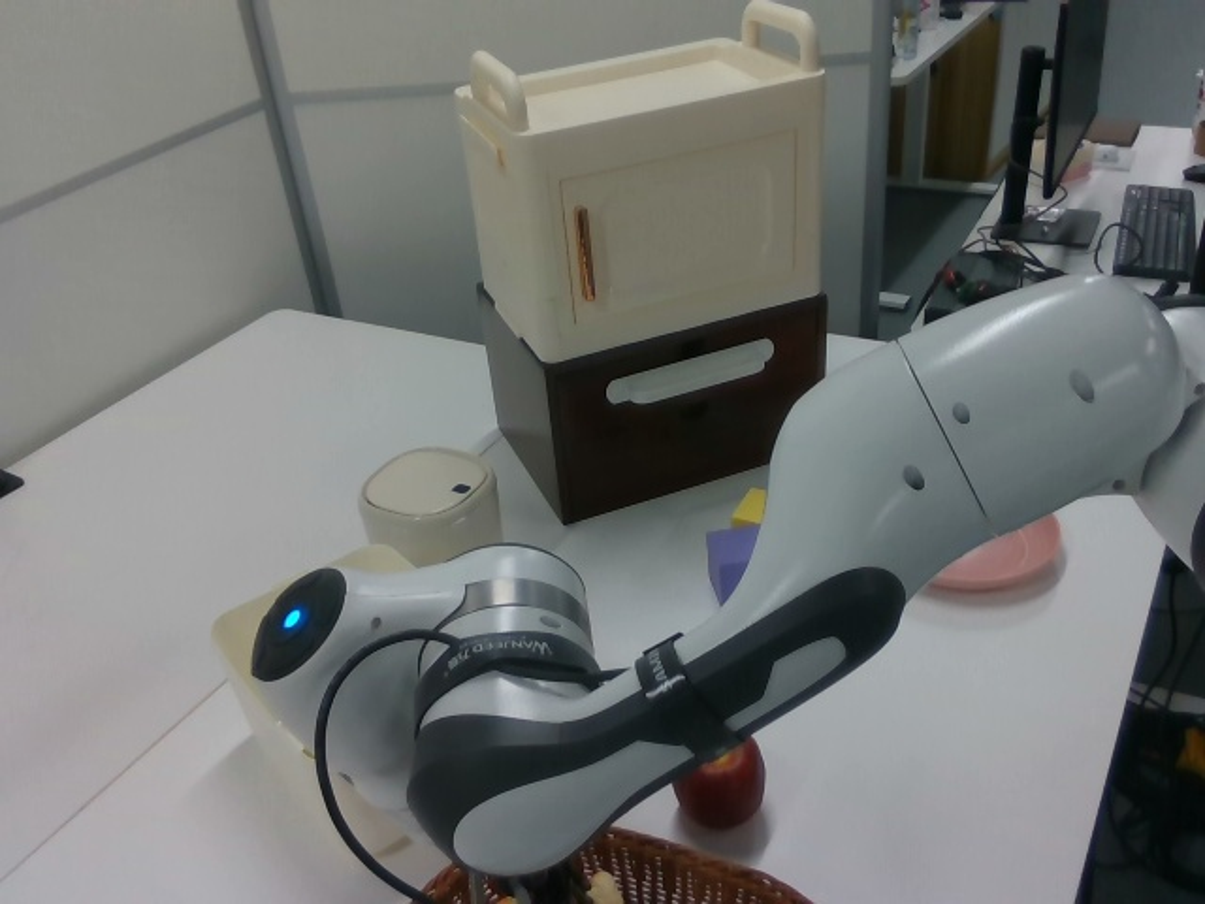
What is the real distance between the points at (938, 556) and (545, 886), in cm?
39.6
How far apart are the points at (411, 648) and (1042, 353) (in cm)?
34.6
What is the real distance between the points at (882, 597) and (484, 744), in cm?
19.4
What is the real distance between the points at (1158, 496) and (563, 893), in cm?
47.1
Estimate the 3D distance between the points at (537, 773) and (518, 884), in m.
0.249
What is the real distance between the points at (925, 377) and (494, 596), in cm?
24.3
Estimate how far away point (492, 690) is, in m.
0.555
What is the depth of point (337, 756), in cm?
62.0
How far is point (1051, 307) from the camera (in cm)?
52.1
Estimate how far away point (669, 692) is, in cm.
51.9
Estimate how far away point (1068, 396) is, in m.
0.506
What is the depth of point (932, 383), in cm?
52.4
